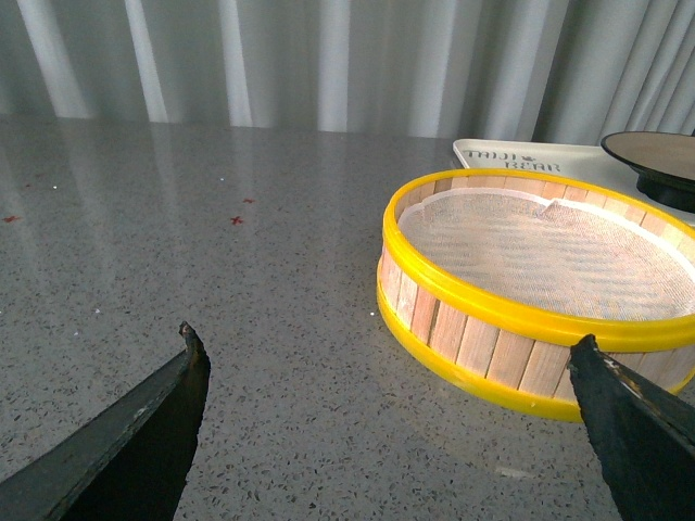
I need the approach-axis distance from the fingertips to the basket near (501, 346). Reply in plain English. The remaining forward travel before the fingers are even with the basket near (501, 346) is 3.9 inches.
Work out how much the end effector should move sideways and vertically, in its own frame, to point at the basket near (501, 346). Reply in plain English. Aligning the claw with the basket near (501, 346) in the gripper's frame takes 2.9 inches right and 3.2 inches down.
